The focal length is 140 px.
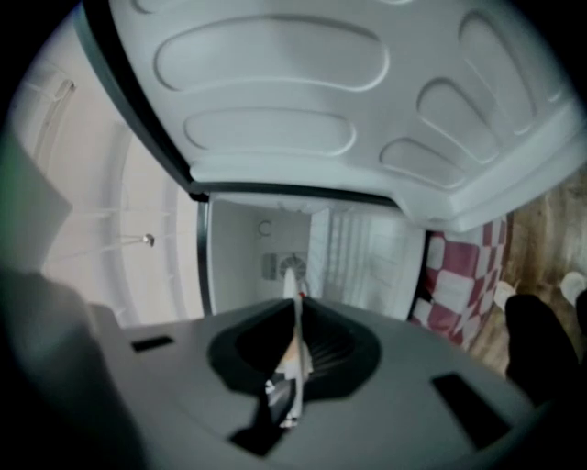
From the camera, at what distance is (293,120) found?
3.45 inches

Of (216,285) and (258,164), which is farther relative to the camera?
(216,285)

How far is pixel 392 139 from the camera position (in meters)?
0.090

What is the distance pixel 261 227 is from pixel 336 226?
23.0 cm

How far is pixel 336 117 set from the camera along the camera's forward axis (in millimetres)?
82

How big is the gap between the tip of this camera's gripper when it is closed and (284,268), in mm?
314

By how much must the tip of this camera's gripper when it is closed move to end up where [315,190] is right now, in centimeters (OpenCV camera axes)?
(2.9, -9.8, 4.6)

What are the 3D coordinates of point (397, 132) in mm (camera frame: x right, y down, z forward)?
(82, -79, 82)

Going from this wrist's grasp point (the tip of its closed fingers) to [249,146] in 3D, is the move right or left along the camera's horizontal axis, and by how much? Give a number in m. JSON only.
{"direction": "left", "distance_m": 0.035}

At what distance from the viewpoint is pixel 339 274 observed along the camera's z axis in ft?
1.438

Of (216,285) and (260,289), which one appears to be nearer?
(216,285)

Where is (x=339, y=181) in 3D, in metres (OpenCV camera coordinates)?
(0.043, -0.049, 0.129)

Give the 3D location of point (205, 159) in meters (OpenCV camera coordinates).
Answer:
(-0.089, -0.070, 0.113)

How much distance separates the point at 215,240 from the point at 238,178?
5.35 inches

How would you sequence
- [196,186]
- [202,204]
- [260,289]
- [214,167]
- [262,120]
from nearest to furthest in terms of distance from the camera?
1. [262,120]
2. [214,167]
3. [196,186]
4. [202,204]
5. [260,289]

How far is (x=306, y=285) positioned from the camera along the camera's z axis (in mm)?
360

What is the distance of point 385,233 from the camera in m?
0.348

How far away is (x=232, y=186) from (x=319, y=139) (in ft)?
0.346

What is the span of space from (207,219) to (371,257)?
453mm

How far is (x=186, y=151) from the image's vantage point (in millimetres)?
104

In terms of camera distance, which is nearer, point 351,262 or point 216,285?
point 216,285

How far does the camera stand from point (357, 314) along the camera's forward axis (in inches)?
2.87

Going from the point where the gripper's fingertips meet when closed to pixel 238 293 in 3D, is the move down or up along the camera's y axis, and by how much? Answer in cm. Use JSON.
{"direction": "down", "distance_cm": 10.3}

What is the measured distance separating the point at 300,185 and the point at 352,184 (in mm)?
56

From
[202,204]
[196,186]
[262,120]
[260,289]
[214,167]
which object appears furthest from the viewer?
[260,289]

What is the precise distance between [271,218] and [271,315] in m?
0.346

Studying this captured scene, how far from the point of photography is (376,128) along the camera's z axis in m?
0.084
